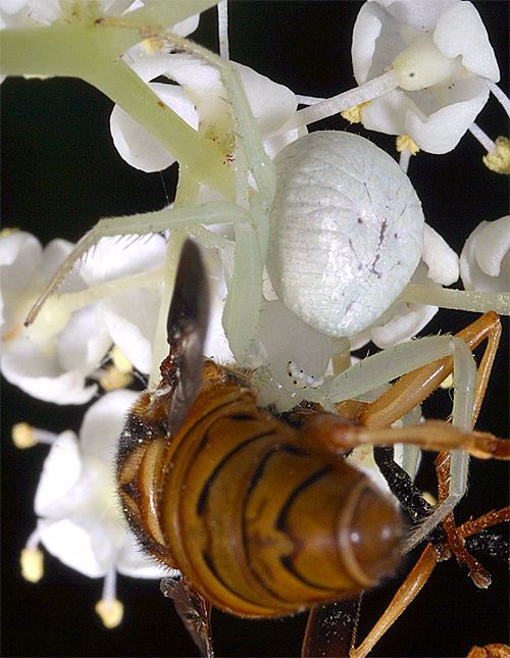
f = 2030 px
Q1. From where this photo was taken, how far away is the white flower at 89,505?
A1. 6.2 centimetres

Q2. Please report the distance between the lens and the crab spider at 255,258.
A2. 4.9 centimetres

